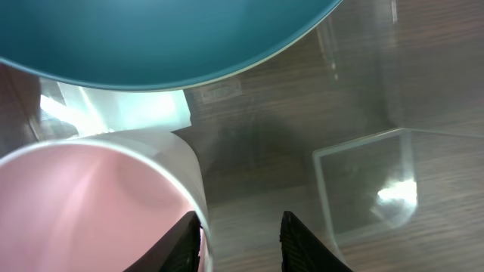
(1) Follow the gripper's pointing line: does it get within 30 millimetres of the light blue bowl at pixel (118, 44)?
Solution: no
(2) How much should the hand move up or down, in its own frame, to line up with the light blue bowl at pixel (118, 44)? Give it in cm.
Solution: up by 6.0 centimetres
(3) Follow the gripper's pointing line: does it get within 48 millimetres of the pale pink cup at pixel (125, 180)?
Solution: no
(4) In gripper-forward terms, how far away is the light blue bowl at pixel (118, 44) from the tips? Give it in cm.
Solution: about 5.4 centimetres
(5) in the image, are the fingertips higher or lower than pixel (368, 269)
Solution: higher
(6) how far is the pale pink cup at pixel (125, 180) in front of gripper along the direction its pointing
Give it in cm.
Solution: about 4.9 centimetres
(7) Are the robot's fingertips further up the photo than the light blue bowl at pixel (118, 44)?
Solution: no
